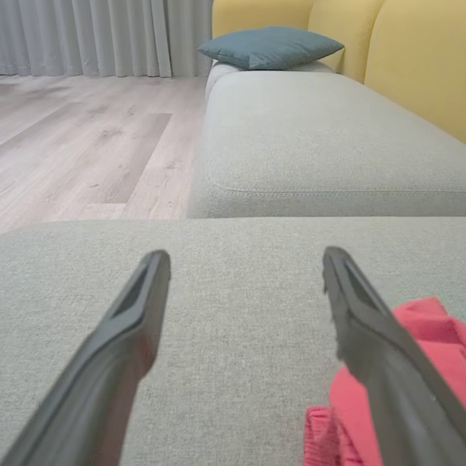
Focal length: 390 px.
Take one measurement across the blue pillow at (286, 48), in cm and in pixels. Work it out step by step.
True size ≈ 64.7 cm
Opposite edges: (199, 48), (342, 48)
Size in the image = 342 − 199 = 143 px
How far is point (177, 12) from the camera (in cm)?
332.2
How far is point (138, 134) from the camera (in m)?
1.973
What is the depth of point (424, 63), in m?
1.054
